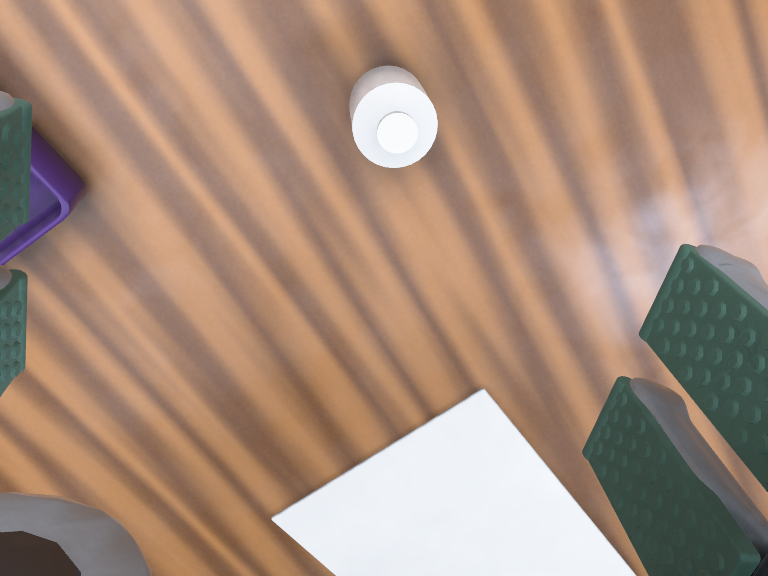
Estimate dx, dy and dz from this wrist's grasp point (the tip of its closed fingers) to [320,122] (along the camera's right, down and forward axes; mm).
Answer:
(-24, -81, 200)

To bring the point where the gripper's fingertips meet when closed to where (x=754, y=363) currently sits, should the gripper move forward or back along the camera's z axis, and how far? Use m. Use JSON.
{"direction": "back", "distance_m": 0.025}

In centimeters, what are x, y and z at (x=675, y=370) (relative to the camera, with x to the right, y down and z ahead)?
(5.2, 1.5, 12.4)

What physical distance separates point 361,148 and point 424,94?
0.034 meters

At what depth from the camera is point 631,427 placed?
0.438 feet

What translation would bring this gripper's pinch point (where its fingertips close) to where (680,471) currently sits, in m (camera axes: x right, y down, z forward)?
(0.056, 0.028, -0.011)

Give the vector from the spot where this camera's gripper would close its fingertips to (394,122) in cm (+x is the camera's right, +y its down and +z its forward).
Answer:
(1.0, -7.0, 15.2)

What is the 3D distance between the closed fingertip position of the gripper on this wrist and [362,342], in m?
0.259

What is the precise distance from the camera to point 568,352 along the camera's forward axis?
1.313 feet

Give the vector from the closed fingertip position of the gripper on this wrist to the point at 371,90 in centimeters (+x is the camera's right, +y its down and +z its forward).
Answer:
(0.1, -8.4, 15.6)

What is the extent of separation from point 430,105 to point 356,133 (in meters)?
0.033

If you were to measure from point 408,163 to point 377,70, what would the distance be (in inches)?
1.88

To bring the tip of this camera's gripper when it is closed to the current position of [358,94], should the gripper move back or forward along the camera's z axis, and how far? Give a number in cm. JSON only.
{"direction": "forward", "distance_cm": 17.1}

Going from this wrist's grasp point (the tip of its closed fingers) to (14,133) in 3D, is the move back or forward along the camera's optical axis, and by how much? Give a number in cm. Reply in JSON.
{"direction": "back", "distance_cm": 2.7}

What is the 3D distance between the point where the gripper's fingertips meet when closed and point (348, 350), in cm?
26.2

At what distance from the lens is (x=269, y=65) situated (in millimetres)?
315

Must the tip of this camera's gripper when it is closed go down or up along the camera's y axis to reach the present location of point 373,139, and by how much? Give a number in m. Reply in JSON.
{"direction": "up", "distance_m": 0.064}

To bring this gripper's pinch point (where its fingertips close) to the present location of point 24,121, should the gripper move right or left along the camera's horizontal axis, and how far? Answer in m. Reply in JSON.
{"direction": "left", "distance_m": 0.049}

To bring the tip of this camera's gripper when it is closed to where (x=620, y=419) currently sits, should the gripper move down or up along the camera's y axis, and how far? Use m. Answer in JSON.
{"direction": "down", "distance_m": 0.023}

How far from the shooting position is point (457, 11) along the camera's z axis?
0.310 metres
